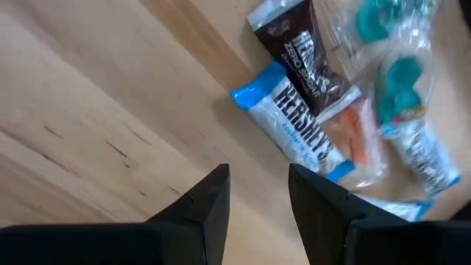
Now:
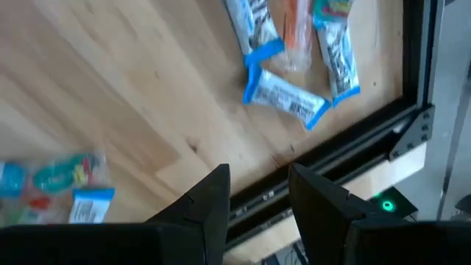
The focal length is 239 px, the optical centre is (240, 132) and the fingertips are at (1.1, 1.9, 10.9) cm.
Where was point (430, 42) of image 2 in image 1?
out of view
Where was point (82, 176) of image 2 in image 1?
out of view
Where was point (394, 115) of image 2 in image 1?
out of view
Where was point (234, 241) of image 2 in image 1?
out of view
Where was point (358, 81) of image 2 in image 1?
[456, 169]
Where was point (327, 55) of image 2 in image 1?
[407, 158]
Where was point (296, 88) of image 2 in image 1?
[380, 202]
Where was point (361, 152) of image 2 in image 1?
out of view
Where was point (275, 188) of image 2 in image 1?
out of view
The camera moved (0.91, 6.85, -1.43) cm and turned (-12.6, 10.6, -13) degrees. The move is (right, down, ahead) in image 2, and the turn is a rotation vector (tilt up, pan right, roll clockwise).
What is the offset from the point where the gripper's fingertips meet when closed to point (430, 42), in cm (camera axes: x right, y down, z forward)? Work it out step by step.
In image 1: out of view, so can't triangulate
Depth ≈ 22.4 cm
Right of the camera ≈ 18.0 cm
Down from the camera ≈ -8.6 cm
Offset = (right, down, depth) − fingertips = (18.0, -8.6, 22.4) − (1.1, 1.9, 10.9) = (16.9, -10.5, 11.5) cm
Between the fingers? no
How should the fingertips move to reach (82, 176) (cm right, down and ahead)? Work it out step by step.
In image 1: out of view, so can't triangulate
Depth ≈ 20.2 cm
Right of the camera = (x − centre x) × depth ÷ focal length = (82 − 240) × 20.2 ÷ 239 = -13.4 cm
Down from the camera = (y − centre y) × depth ÷ focal length = (176 − 132) × 20.2 ÷ 239 = 3.7 cm
Offset = (right, down, depth) − fingertips = (-13.4, 3.7, 20.2) − (1.1, 1.9, 10.9) = (-14.5, 1.8, 9.3) cm
Between the fingers? no
